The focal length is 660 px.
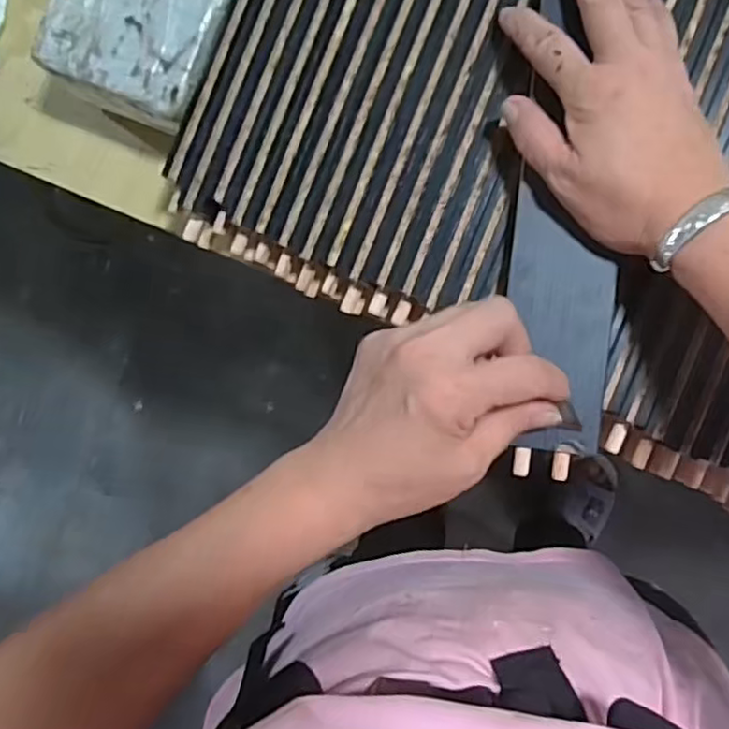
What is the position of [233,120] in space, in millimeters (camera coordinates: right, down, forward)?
(-75, -144, 387)

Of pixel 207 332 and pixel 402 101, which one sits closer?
pixel 402 101

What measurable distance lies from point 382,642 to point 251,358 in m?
1.01

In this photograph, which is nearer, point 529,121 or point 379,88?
point 529,121

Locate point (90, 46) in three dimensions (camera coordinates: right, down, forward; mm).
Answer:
(-159, -187, 393)

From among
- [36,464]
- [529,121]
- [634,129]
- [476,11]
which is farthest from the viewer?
[36,464]

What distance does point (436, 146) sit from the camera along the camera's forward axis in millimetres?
365

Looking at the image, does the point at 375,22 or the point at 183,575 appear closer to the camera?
the point at 183,575

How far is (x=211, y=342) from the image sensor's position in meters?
1.32

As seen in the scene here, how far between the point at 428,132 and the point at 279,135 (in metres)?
0.09

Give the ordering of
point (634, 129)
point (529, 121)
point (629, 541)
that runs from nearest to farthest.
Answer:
point (634, 129) → point (529, 121) → point (629, 541)

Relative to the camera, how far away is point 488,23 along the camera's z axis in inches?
14.17

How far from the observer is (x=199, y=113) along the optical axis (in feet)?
1.28

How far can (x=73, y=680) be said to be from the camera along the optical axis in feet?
0.93

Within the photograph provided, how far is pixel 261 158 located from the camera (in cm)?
38.4

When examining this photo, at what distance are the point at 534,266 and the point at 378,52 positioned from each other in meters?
0.15

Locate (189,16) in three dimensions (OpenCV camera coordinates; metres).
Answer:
(-0.100, -0.202, 0.382)

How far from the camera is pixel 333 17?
377mm

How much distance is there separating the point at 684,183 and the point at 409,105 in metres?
0.16

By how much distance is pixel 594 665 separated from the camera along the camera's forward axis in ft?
1.05

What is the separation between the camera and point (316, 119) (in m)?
0.38

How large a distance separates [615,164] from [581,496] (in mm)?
978

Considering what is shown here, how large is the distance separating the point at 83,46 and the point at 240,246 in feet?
0.48
